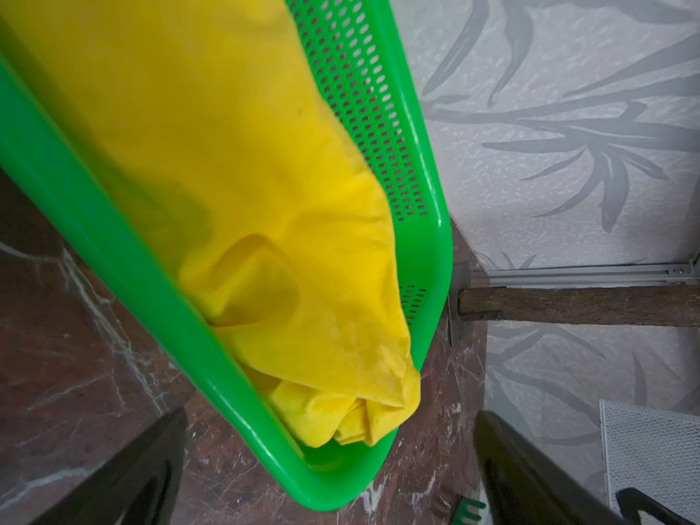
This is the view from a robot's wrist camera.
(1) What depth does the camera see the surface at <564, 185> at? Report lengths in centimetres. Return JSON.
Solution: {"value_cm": 55.5}
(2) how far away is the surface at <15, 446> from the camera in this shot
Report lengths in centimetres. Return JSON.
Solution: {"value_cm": 12.5}
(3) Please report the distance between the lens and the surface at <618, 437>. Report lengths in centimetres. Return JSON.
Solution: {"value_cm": 56.4}
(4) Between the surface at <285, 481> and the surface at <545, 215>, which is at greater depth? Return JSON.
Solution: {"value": "surface at <545, 215>"}
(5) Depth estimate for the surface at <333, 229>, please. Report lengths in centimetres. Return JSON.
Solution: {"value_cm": 18.6}
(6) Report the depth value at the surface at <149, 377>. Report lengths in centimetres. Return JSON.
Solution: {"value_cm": 17.1}
